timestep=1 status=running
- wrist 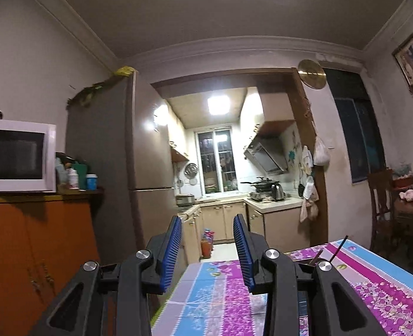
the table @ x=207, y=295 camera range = 0.48m.
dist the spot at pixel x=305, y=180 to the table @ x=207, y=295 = 1.58m.
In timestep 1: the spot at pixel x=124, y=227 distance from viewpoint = 0.85m.
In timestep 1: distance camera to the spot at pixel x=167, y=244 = 0.09m.
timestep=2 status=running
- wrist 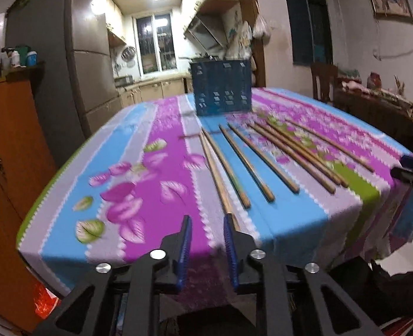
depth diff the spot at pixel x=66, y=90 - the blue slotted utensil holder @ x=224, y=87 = 0.26m.
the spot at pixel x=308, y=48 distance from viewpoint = 1.52m.
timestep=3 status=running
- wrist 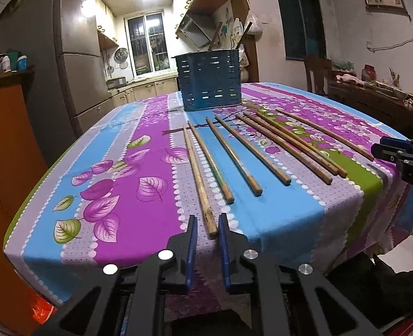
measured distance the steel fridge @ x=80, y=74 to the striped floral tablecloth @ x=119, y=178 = 0.96m.
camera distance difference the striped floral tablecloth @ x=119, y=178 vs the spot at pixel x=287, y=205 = 0.07m.
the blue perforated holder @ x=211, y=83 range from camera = 0.39m.
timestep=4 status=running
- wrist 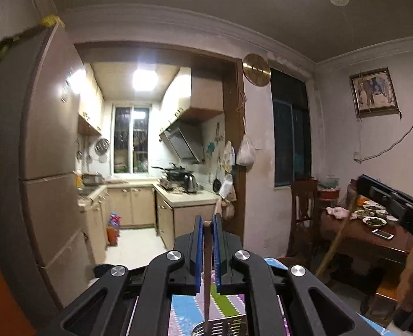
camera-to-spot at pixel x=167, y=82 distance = 2.51m.
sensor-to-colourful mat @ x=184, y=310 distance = 0.42m.
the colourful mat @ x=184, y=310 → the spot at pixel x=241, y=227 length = 1.23m.
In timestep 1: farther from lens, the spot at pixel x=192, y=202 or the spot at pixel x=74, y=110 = The spot at pixel x=192, y=202.
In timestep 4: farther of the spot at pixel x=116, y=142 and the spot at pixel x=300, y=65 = The spot at pixel x=116, y=142.
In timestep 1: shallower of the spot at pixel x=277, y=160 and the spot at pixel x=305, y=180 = The spot at pixel x=305, y=180.
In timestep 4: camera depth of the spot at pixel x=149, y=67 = 1.99m.
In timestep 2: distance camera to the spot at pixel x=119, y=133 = 0.42m.
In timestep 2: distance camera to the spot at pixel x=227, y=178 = 0.21m.
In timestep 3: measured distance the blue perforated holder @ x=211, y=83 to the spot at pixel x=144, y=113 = 0.22m.
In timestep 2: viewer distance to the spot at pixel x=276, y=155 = 0.25m.
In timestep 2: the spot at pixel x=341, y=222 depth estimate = 0.14m.
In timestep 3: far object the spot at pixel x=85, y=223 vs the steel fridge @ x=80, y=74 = The steel fridge @ x=80, y=74.
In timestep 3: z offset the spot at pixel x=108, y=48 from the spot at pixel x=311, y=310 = 2.45m.
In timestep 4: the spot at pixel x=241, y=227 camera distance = 1.58m.
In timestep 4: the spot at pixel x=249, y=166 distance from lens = 1.57m.
